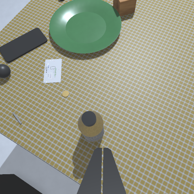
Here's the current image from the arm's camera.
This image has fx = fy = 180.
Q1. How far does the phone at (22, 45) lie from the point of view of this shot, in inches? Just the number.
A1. 24.0

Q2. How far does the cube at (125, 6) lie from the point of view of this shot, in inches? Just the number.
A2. 24.1

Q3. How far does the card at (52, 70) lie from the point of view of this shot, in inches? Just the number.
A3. 22.5

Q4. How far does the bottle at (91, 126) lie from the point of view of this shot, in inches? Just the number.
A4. 14.8

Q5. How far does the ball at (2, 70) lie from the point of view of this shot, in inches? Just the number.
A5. 21.2

